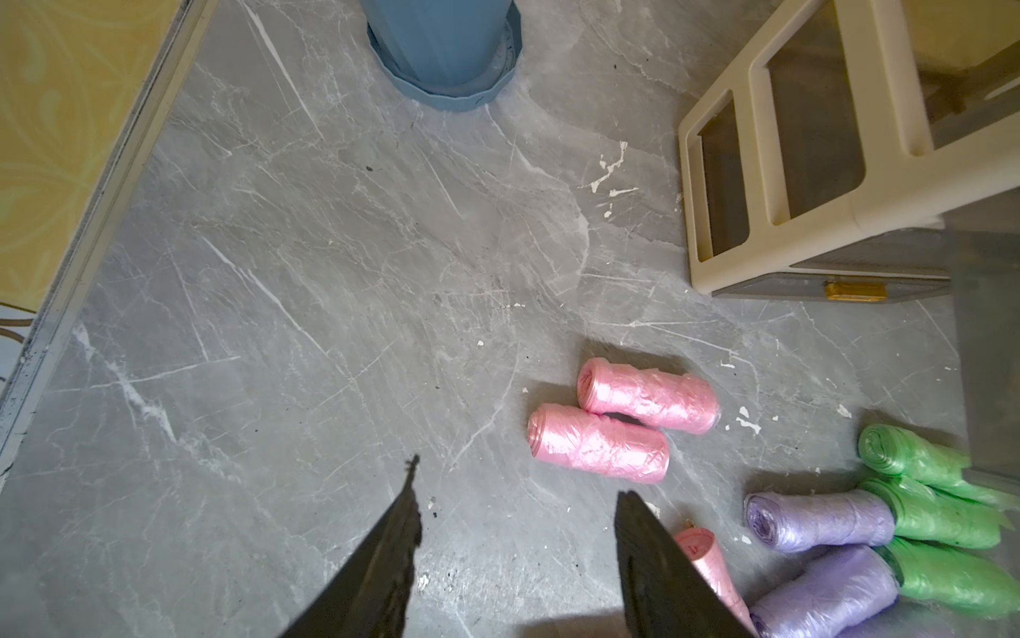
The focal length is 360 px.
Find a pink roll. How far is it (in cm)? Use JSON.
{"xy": [579, 439], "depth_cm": 25.0}
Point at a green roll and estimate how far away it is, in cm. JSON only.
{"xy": [936, 563], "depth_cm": 27.9}
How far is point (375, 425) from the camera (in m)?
0.263
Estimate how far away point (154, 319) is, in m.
0.253
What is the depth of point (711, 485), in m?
0.291
